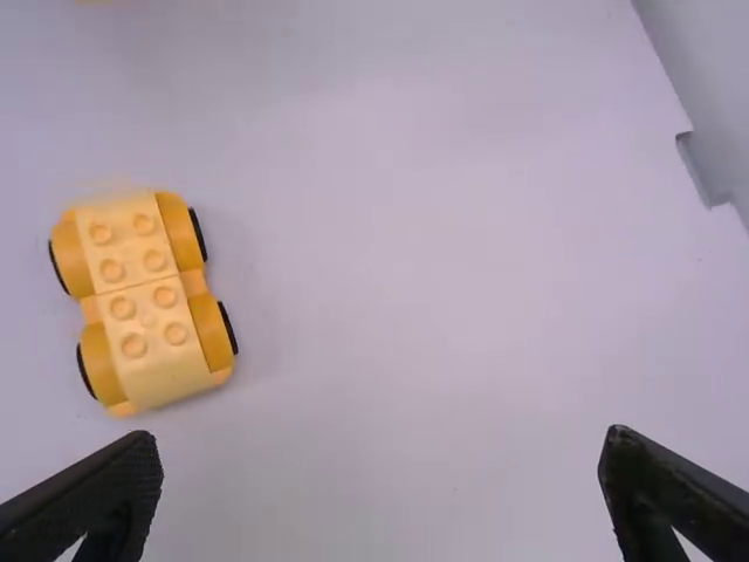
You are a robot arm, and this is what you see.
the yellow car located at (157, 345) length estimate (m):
0.088
